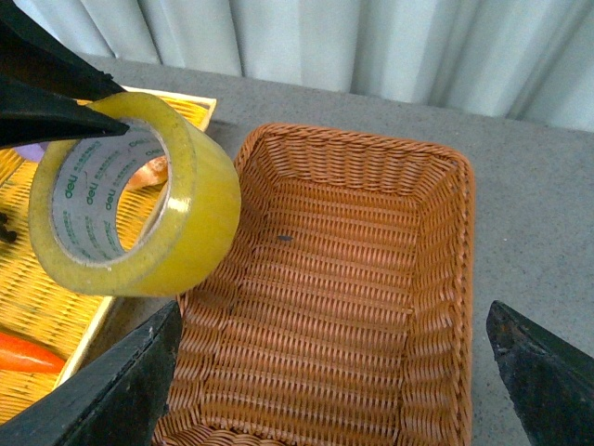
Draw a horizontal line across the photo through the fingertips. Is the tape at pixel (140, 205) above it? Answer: Yes.
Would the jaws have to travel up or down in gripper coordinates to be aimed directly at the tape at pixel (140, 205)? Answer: Move down.
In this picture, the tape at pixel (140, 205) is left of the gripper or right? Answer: Hmm, left.
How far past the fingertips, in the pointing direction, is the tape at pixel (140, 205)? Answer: About 314 millimetres.
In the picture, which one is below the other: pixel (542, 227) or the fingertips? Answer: The fingertips appear below pixel (542, 227) in the picture.
